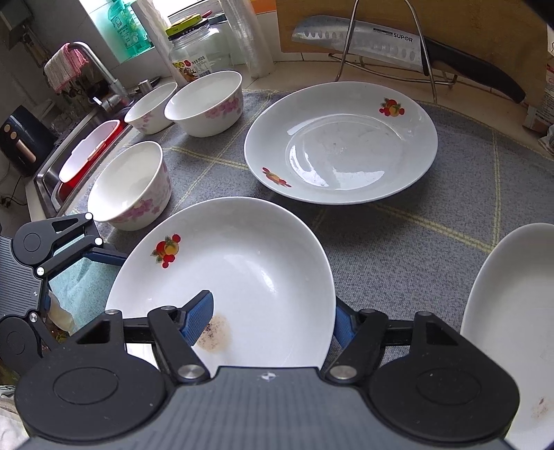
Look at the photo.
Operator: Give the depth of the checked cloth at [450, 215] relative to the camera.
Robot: Approximately 17.2 centimeters.
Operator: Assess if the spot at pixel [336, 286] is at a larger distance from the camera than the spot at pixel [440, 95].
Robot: no
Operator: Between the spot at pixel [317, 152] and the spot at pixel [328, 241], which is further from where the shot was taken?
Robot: The spot at pixel [317, 152] is the more distant one.
